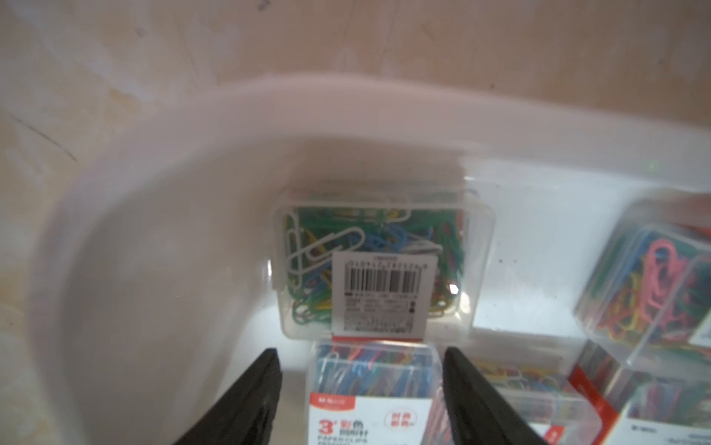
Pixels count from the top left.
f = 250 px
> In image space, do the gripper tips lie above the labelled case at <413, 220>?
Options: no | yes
no
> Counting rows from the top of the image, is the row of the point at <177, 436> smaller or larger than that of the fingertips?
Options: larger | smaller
larger
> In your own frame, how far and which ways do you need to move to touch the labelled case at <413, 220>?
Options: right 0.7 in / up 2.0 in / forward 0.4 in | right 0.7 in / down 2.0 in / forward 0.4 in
right 0.7 in / up 2.0 in / forward 0.4 in
